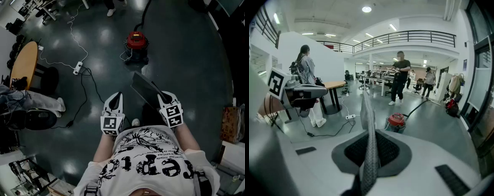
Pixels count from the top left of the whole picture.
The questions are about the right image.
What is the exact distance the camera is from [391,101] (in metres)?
2.087

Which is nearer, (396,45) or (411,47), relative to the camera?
(411,47)

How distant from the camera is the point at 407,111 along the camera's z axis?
67.41 inches

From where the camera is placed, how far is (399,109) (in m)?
1.801

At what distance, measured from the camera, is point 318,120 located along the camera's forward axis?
1.056 m

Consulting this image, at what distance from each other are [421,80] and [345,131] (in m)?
4.879

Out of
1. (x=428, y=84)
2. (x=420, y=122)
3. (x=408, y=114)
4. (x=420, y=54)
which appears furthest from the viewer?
(x=420, y=54)

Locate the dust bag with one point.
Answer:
(369,135)

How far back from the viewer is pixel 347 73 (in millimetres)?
6561

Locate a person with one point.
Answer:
[399,82]

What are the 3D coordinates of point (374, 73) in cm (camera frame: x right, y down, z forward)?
(17.5, -123.7, 302.8)

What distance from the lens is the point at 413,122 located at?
1.273 metres

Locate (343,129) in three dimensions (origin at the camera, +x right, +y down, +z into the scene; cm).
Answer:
(-56.1, 63.0, 113.5)

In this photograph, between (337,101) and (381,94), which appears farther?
(381,94)

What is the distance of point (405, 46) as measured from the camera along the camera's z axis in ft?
8.824

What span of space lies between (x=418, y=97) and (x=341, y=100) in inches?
143.97

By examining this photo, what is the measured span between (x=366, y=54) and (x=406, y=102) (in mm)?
4800

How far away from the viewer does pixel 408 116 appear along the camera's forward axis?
146.3cm

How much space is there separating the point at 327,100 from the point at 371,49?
14.829 ft
